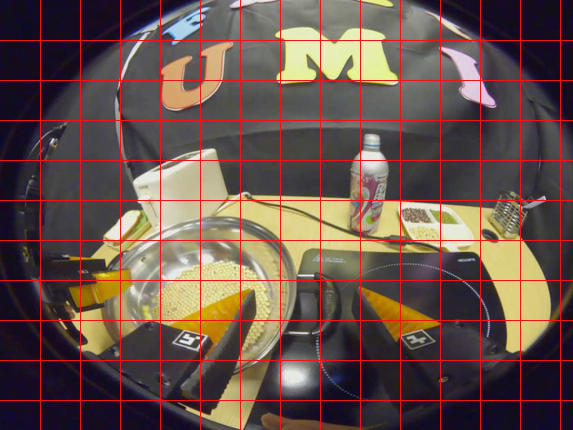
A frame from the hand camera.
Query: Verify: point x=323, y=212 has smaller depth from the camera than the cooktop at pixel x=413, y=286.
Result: No
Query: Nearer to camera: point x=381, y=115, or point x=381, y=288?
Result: Point x=381, y=288
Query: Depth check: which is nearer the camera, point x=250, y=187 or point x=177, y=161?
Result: Point x=177, y=161
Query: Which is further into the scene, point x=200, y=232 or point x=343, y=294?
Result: Point x=200, y=232
